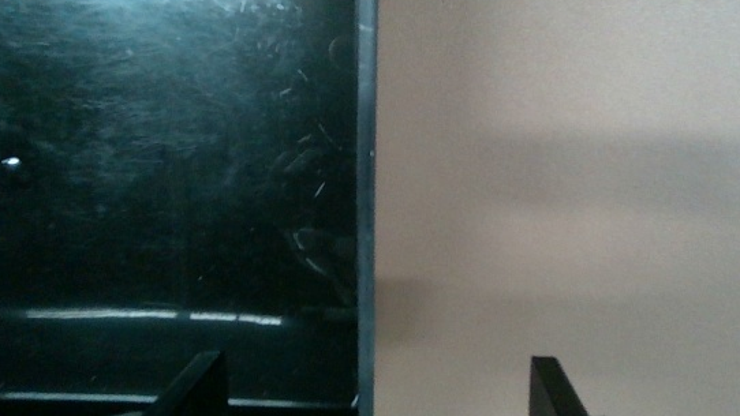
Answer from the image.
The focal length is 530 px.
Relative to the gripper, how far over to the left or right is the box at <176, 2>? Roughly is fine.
For the box at <176, 2>: 9 centimeters to the left.
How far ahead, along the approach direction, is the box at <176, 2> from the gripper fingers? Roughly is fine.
That'd be 6 centimeters.
